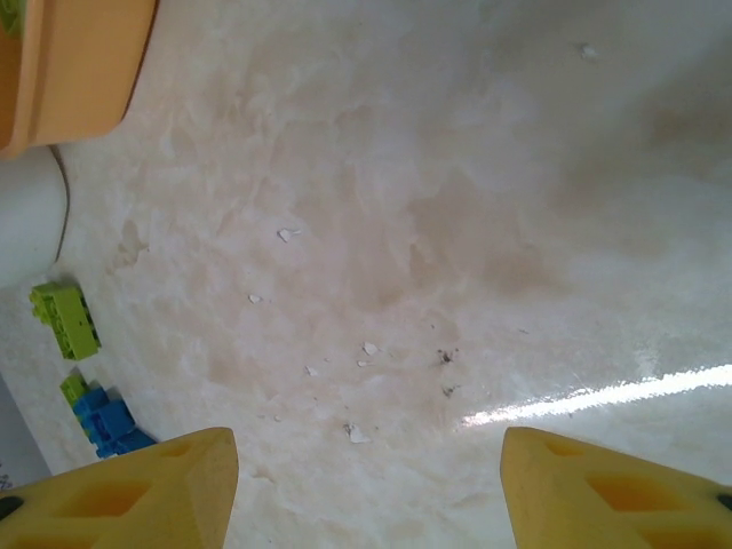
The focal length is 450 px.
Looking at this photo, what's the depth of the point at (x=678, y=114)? 12.9 cm
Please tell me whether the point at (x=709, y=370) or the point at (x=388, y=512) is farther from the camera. the point at (x=388, y=512)
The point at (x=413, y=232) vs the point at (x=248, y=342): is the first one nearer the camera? yes
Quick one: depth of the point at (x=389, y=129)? 18.3 cm
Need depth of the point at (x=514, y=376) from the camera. 18.3 cm
